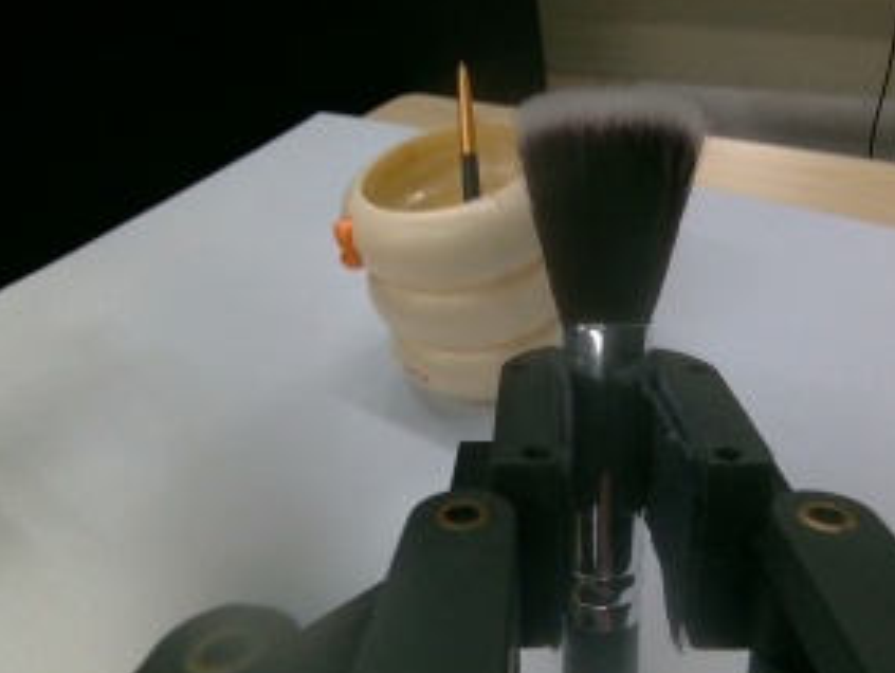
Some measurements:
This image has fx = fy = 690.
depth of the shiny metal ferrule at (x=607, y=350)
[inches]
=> The shiny metal ferrule at (x=607, y=350) appears at a camera distance of 3.5in.
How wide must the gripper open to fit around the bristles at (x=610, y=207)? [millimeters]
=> The width of the bristles at (x=610, y=207) is 19mm.
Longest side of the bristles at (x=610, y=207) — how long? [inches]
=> Tip to tip, the bristles at (x=610, y=207) measures about 1.1in.
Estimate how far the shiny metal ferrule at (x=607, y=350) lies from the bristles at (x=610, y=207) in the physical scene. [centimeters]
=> In the real scene, the bristles at (x=610, y=207) and the shiny metal ferrule at (x=607, y=350) are separated by 1.8cm, point to point.
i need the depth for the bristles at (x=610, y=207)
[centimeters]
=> From the viewpoint of this photo, the bristles at (x=610, y=207) is 8.2cm away.
